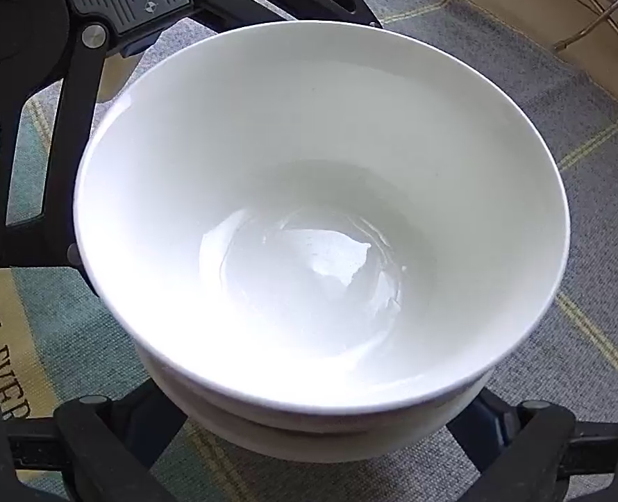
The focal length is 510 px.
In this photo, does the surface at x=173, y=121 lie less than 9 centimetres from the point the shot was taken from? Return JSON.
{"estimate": false}

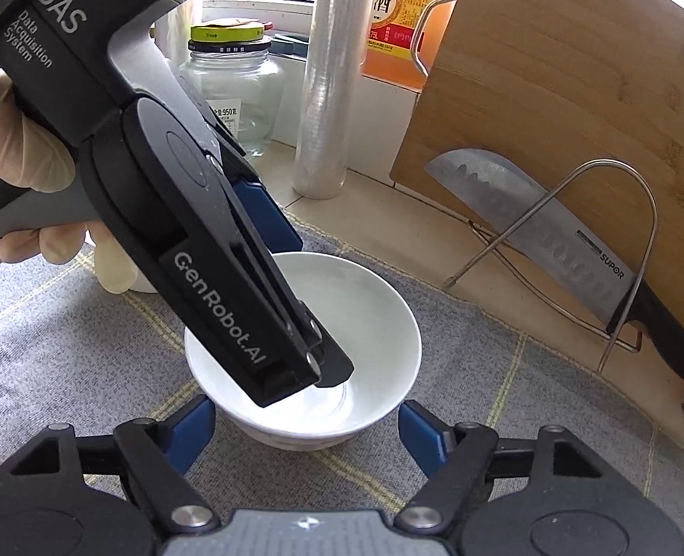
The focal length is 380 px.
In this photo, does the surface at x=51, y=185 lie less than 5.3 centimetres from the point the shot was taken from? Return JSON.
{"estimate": false}

